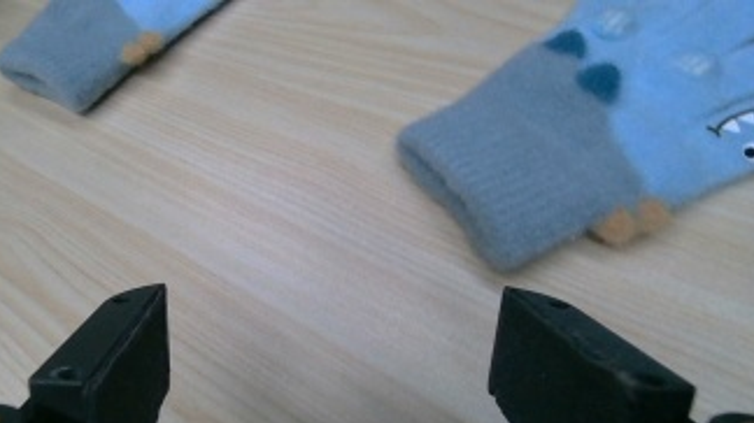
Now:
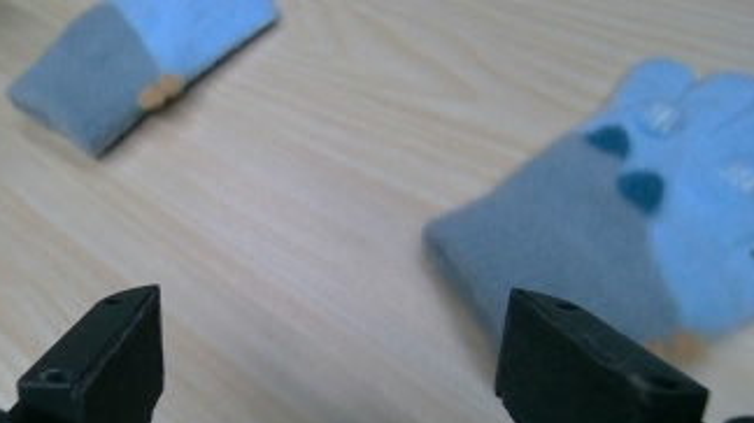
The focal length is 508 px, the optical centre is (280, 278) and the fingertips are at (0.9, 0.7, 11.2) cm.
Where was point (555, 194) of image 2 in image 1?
[518, 94]
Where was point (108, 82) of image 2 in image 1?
[91, 43]
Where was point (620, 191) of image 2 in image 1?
[579, 85]
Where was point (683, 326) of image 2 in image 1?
[648, 193]
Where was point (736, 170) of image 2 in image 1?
[688, 59]
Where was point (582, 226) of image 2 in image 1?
[547, 118]
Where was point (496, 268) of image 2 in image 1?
[466, 156]
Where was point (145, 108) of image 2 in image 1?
[127, 63]
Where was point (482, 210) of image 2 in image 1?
[450, 112]
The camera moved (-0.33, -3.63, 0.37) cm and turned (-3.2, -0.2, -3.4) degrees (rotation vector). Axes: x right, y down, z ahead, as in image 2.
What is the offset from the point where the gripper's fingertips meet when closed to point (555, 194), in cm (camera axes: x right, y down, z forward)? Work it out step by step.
In image 1: (518, 94)
Lens distortion: small
With the camera's turn undone = (518, 94) rotated by (3.2, 0.2, 3.4) degrees = (537, 76)
Shift in y = 76 - 194 = -118 px
Pixels from centre = 76 - 278 = -202 px
Depth = (focal length · move down - pixels from centre · move ahead) / shift = (508 · (-3.63) - (-202) · 0.37) / (-118) = (-1844.04 - (-74.74)) / (-118) = -1769.3 / (-118) = 15.0 cm
Right of the camera = (x - centre x) · depth / focal length = (555 - 280) · 15.0 / 508 = 8.1 cm
Down from the camera = (y - centre y) · depth / focal length = (194 - 278) · 15.0 / 508 = -2.5 cm
Offset = (right, down, depth) - fingertips = (8.1, -2.5, 15.0) - (0.9, 0.7, 11.2) = (7.2, -3.2, 3.8) cm
Between the fingers? no
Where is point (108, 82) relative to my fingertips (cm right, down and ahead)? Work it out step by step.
In image 1: (91, 43)
Lens distortion: small
With the camera's turn undone = (91, 43) rotated by (3.2, 0.2, 3.4) degrees = (103, -3)
Shift in y = -3 - 82 = -85 px
Pixels from centre = -3 - 278 = -281 px
Depth = (focal length · move down - pixels from centre · move ahead) / shift = (508 · (-3.63) - (-281) · 0.37) / (-85) = (-1844.04 - (-103.97)) / (-85) = -1740.07 / (-85) = 20.5 cm
Right of the camera = (x - centre x) · depth / focal length = (108 - 280) · 20.5 / 508 = -6.9 cm
Down from the camera = (y - centre y) · depth / focal length = (82 - 278) · 20.5 / 508 = -7.9 cm
Offset = (right, down, depth) - fingertips = (-6.9, -7.9, 20.5) - (0.9, 0.7, 11.2) = (-7.8, -8.6, 9.3) cm
Between the fingers? no
